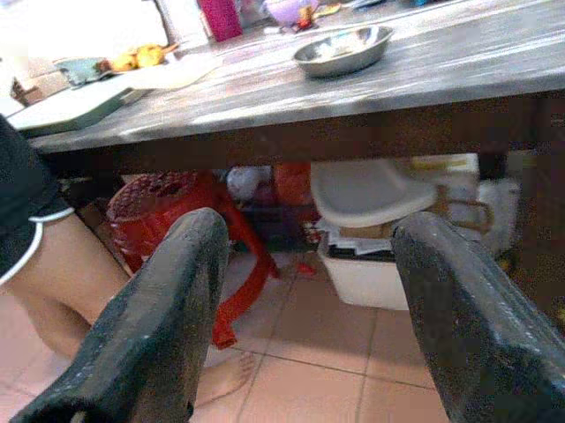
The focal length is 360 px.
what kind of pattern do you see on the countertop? it has greyish streaks running along it.
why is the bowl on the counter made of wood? it isn't, it looks like shiny metal
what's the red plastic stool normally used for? sitting on
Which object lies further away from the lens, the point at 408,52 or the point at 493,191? the point at 493,191
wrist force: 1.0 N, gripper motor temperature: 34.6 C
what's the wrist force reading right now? the wrist force is reading 1.0 N.
